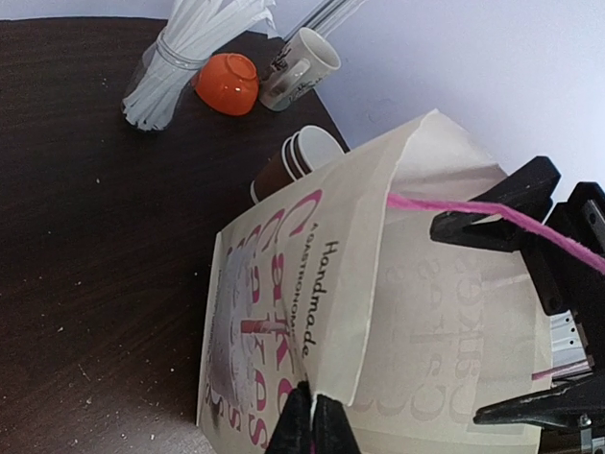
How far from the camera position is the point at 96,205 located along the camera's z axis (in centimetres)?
29.0

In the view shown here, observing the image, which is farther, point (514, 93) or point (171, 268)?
point (514, 93)

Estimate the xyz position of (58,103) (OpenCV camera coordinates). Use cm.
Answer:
(-28.8, -14.7, 28.8)

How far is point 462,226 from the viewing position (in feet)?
0.504

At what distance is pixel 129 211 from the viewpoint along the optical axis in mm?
315

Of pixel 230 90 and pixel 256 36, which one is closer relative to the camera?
pixel 230 90

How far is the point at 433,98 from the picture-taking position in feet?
1.957

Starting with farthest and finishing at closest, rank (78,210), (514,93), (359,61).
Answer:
(359,61) → (514,93) → (78,210)

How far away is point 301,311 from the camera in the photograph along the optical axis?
10.4 cm

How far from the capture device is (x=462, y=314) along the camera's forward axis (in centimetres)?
18.7

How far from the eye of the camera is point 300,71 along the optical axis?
437 millimetres

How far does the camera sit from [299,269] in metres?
0.116

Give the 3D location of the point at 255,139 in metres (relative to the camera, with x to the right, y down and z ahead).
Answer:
(-0.074, -0.138, 0.495)

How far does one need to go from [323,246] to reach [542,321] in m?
0.173

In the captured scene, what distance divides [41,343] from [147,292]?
4.77 inches

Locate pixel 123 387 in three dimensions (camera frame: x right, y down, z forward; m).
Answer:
(-0.168, 0.148, 0.244)

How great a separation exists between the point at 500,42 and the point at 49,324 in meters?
0.797

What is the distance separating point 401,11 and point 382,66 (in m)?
0.136

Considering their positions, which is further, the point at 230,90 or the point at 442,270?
the point at 230,90

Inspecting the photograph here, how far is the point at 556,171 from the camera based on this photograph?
132 millimetres

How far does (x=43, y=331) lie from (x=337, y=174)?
11.09 inches

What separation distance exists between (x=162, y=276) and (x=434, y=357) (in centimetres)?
26.9

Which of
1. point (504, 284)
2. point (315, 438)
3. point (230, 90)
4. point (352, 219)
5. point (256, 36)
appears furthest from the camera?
point (256, 36)
